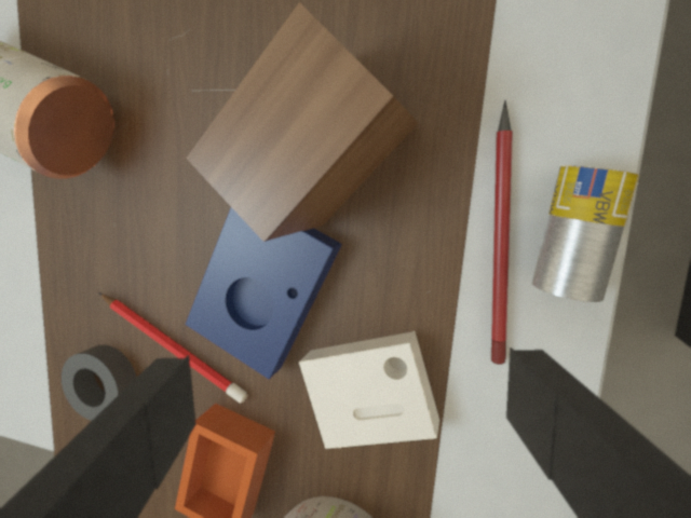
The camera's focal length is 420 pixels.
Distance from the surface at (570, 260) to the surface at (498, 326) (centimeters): 6
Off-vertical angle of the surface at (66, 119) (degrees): 0
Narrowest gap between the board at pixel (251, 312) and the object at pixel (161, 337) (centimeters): 3
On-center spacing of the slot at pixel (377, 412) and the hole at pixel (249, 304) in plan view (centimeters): 10
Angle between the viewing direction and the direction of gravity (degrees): 20
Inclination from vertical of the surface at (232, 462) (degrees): 90
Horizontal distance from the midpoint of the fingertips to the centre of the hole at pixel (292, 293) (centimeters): 7
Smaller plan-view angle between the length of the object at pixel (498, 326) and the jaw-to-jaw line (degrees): 89
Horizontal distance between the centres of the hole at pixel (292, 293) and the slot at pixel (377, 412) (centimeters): 9
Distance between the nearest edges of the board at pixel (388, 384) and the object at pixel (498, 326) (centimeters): 4
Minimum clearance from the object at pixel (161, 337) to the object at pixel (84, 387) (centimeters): 3
